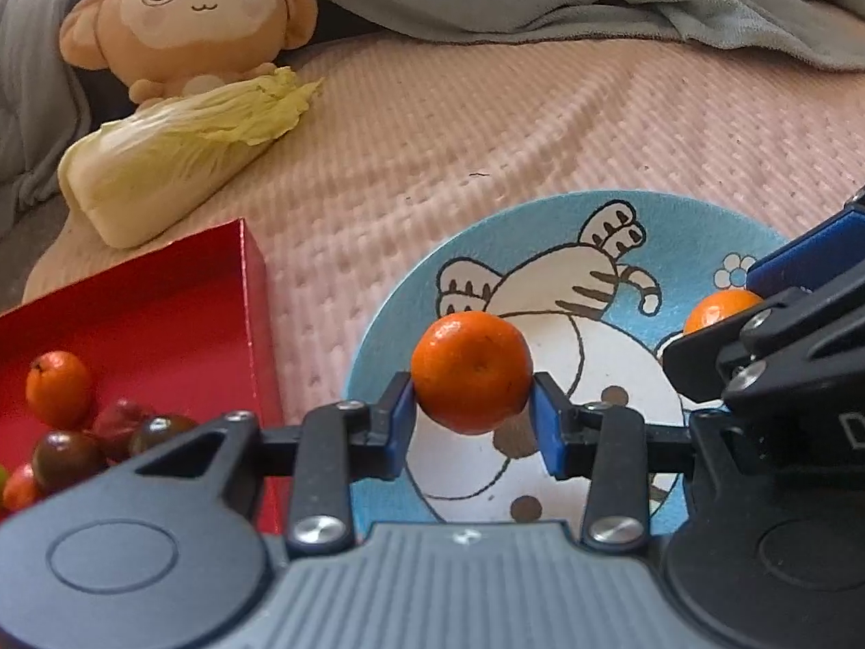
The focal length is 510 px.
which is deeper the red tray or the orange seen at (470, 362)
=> the red tray
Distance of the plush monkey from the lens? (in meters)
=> 0.328 metres
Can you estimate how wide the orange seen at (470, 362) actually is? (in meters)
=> 0.037 metres
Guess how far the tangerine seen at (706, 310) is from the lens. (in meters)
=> 0.139 metres
